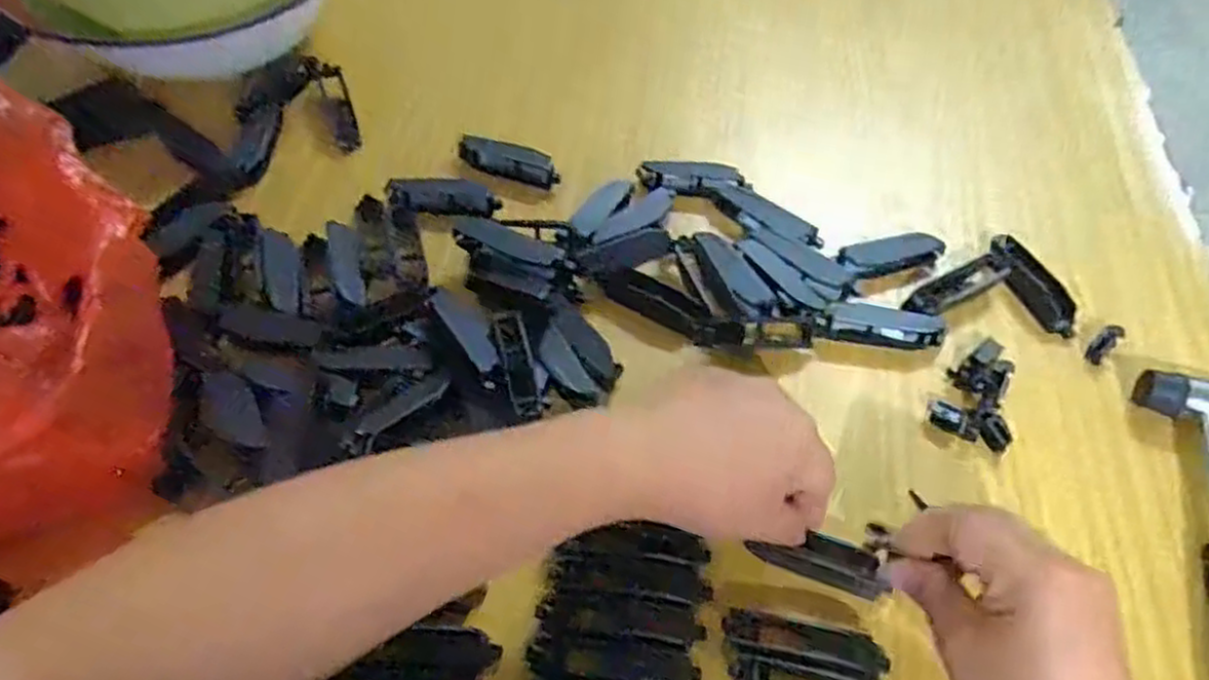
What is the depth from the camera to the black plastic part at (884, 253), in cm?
48.6
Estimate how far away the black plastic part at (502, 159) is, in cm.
52.6
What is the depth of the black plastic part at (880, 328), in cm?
45.9
